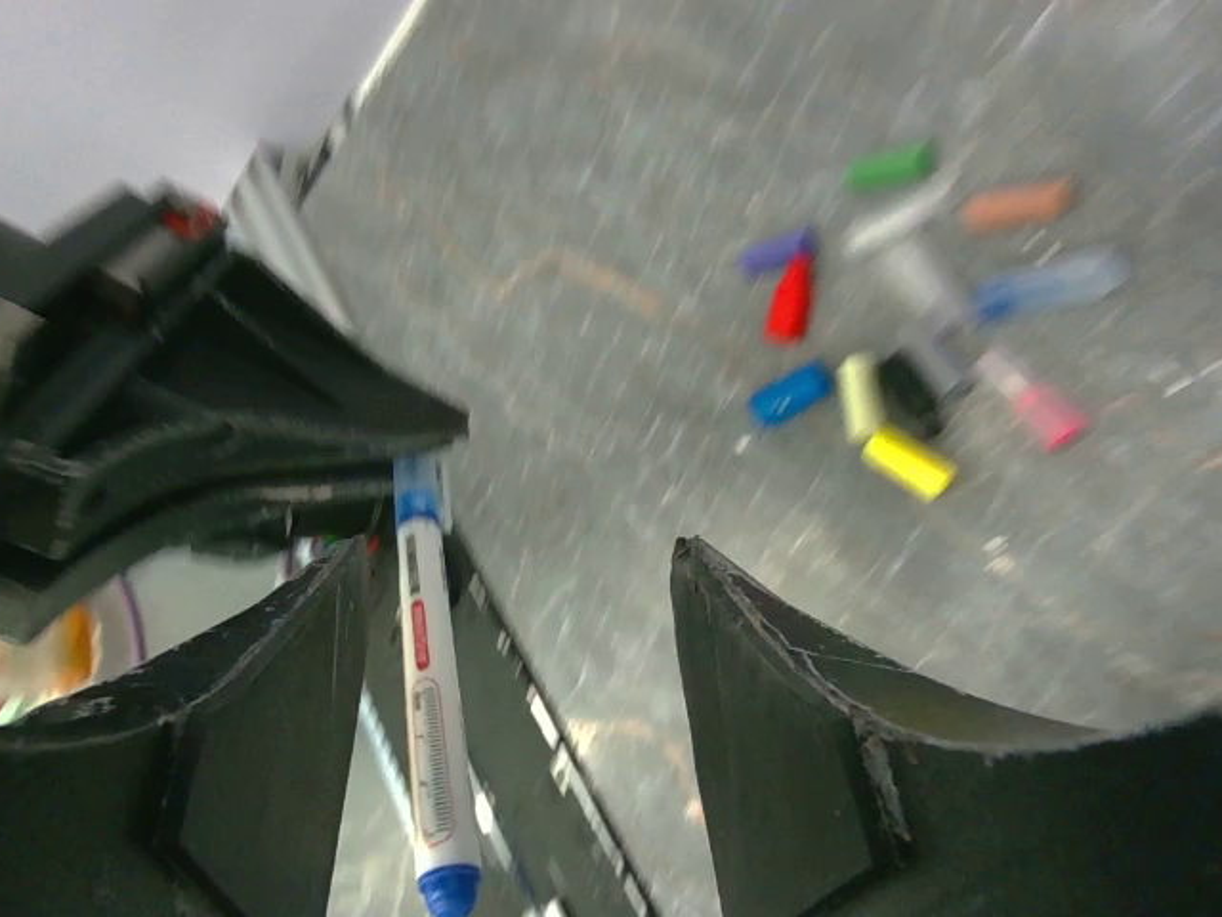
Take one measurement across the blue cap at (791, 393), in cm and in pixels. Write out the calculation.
Real span ≈ 3.4 cm
Endpoints: (753, 416), (829, 372)
Span in pixels = √((829 - 753)² + (416 - 372)²) = 88 px
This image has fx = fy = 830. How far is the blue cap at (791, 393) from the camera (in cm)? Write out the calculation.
Distance = focal length · real span / span in pixels = 830 · 3.4 / 88 = 32.1 cm
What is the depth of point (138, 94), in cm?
56.9
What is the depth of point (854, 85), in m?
0.339
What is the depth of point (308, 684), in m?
0.104
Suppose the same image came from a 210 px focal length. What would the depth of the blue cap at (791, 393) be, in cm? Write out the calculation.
Distance = focal length · real span / span in pixels = 210 · 3.4 / 88 = 8.1 cm
